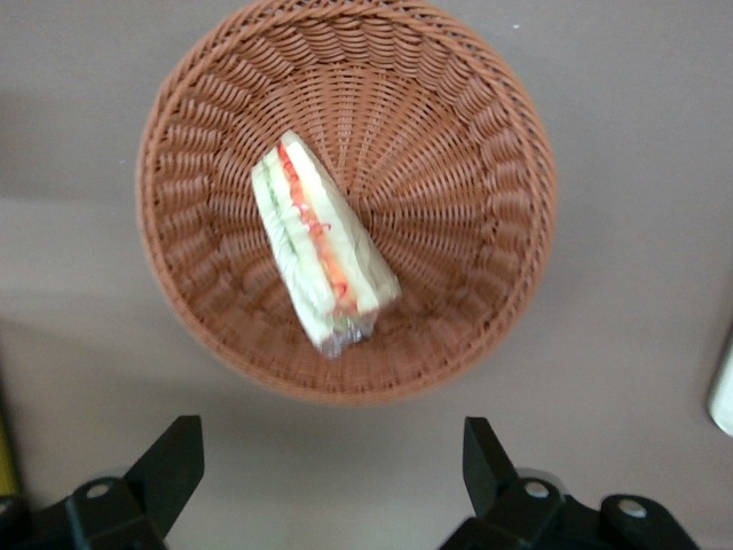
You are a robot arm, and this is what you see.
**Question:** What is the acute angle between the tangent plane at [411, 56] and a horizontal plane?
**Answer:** 61°.

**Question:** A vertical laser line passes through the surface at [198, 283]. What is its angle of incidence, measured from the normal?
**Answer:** 56°.

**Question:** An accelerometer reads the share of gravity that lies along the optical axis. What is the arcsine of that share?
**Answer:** 72°.

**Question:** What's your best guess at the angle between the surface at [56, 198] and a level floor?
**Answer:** 0°.

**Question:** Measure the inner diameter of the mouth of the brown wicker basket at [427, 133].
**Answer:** 10.9 inches.

